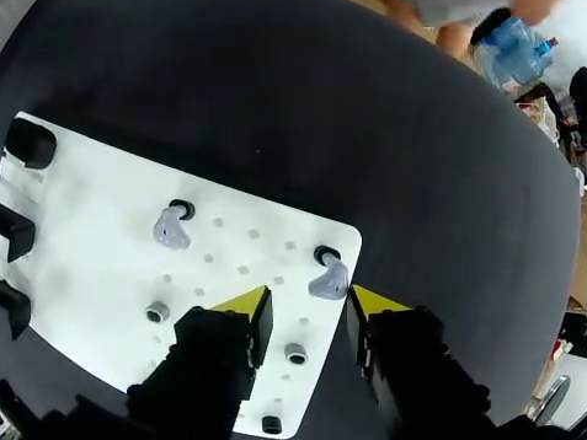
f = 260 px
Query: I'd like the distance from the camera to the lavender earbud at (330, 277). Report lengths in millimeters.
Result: Estimated at 109 mm.
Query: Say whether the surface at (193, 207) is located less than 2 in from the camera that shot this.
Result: no
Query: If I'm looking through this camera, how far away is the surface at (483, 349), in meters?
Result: About 0.162 m.
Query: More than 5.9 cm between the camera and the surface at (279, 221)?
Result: yes
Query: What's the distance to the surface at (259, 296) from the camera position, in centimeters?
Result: Maybe 9.6 cm.
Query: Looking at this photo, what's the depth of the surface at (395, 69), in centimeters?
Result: Close to 15.8 cm.
